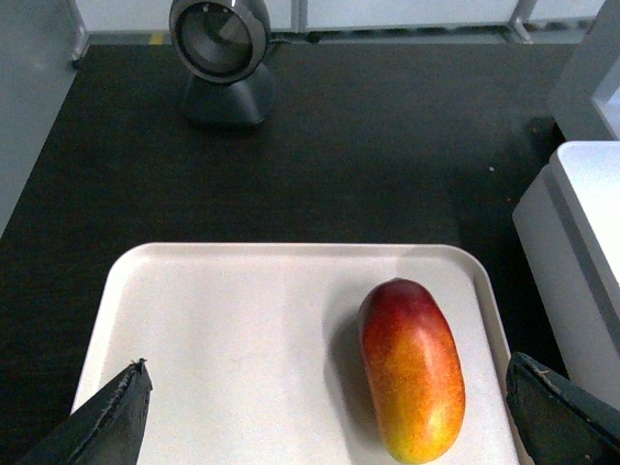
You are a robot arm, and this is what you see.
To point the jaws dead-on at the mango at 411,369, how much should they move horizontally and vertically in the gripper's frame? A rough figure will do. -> 7 cm right / 11 cm down
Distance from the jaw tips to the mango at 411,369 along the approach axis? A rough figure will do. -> about 12 cm
